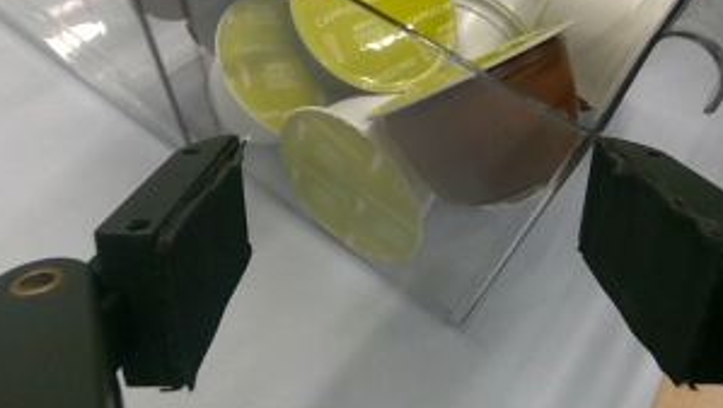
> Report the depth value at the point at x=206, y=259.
Roughly 8.7 centimeters.
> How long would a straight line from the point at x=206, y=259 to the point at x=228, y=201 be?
About 1.3 centimeters.
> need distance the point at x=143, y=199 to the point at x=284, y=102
approx 6.3 centimeters
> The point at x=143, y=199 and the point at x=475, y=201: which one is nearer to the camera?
Should be the point at x=143, y=199.
